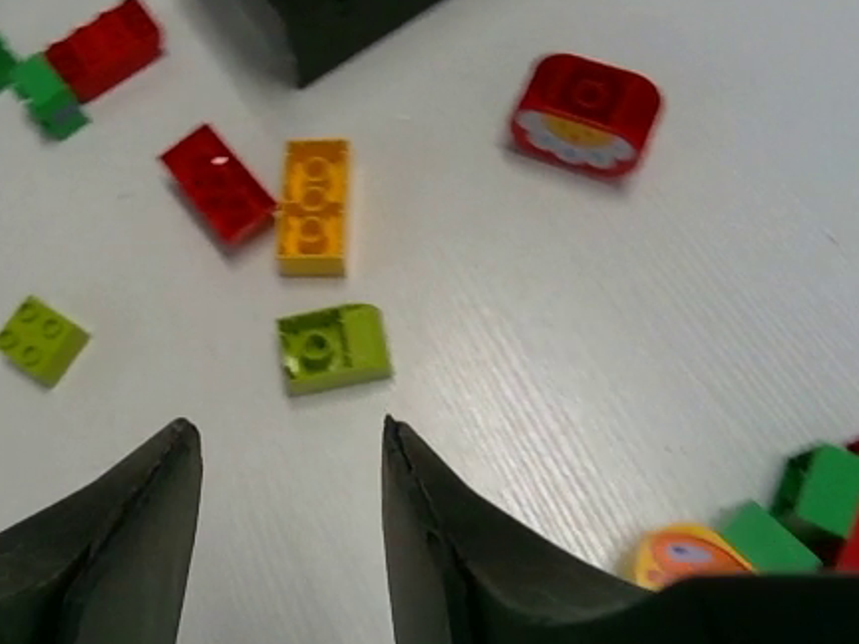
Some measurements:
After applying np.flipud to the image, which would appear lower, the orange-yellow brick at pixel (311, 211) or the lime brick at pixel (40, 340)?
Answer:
the orange-yellow brick
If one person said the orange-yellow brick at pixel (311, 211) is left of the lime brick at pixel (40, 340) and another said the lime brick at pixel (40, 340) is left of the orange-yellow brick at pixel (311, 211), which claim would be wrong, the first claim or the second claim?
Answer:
the first claim
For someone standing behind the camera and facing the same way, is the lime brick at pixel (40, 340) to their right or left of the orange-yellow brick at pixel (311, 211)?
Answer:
left
